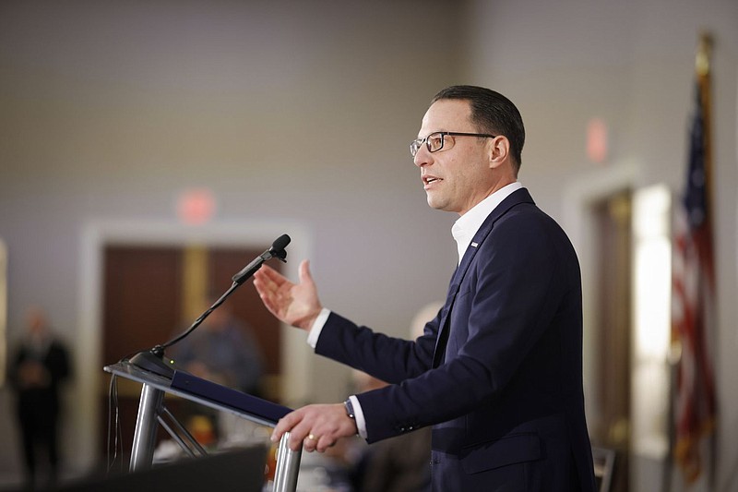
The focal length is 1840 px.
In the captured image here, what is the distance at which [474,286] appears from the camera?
11.5 ft

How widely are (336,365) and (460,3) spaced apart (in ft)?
12.5

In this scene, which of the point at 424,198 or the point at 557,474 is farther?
the point at 424,198

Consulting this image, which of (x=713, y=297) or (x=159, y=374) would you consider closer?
(x=159, y=374)

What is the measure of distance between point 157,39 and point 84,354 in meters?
3.13

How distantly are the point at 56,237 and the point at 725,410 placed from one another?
1035 cm

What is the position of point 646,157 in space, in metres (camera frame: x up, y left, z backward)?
(0.48, -1.49, -9.91)

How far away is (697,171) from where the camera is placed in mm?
8367

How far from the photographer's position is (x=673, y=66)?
9.29 metres

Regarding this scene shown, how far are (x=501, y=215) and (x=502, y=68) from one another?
37.2ft

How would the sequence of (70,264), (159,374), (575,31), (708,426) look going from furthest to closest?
(70,264) → (575,31) → (708,426) → (159,374)

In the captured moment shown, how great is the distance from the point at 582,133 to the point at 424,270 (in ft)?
21.3

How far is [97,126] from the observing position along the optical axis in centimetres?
1766

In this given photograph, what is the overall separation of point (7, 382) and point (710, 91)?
1006 cm

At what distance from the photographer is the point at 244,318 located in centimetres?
1817

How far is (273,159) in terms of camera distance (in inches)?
710

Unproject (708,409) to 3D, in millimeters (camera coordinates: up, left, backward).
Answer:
(-739, -1534, -8344)

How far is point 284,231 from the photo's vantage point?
59.6 ft

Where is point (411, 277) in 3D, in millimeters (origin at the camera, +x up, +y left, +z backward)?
(-307, -420, -18078)

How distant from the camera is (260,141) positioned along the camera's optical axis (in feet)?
59.1

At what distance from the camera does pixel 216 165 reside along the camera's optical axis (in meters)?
18.0

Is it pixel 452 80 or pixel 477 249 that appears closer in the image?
pixel 477 249

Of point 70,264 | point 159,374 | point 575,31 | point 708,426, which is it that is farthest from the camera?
point 70,264
